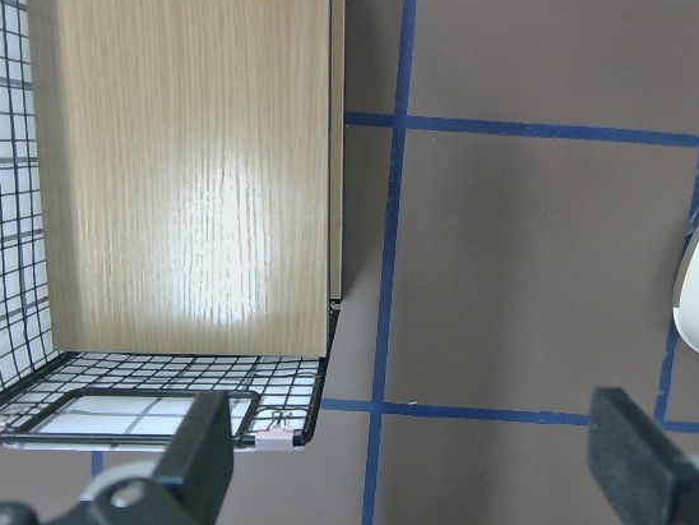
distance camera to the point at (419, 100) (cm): 46
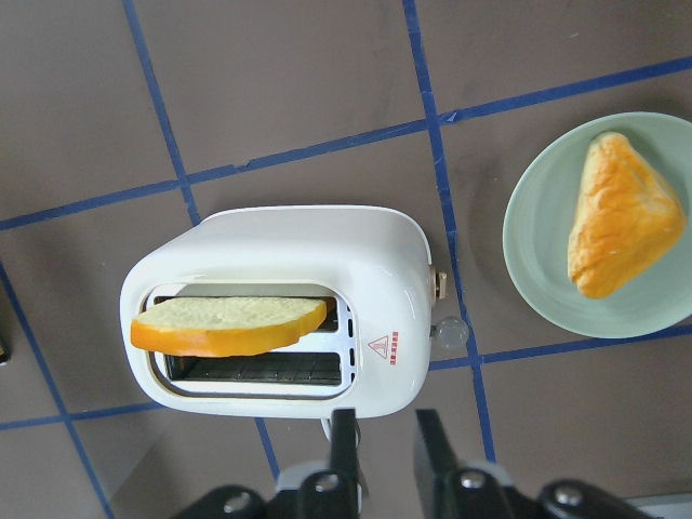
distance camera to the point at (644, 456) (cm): 51
